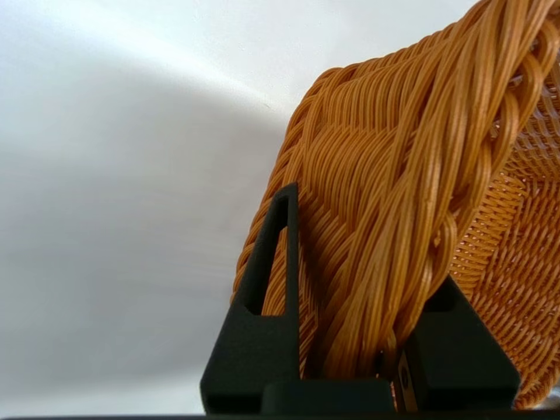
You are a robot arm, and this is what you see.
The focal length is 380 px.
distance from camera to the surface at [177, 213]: 25 cm.
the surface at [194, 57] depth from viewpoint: 23 cm.
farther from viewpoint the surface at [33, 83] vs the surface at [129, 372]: The surface at [129, 372].
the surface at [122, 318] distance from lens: 25 cm.
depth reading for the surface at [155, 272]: 25 cm.
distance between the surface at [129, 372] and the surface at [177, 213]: 11 cm.
